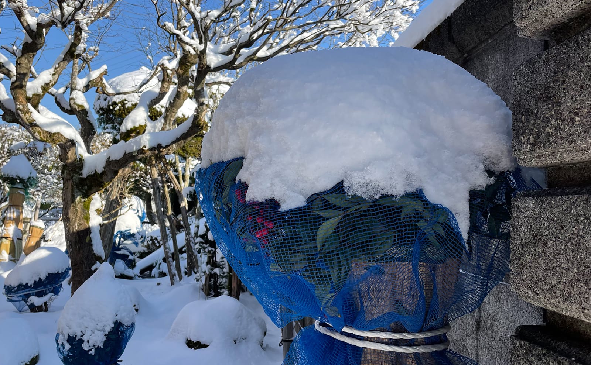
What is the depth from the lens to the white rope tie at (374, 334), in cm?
105.9
